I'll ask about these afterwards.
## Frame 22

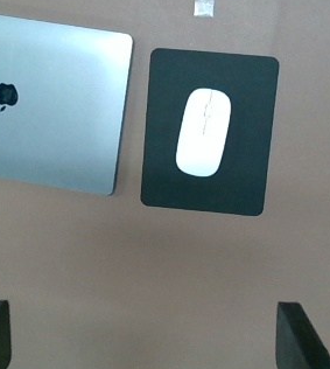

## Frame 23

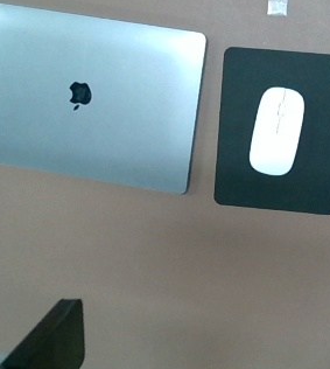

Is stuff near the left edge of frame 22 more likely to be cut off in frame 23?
no

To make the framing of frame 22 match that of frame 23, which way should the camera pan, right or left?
left

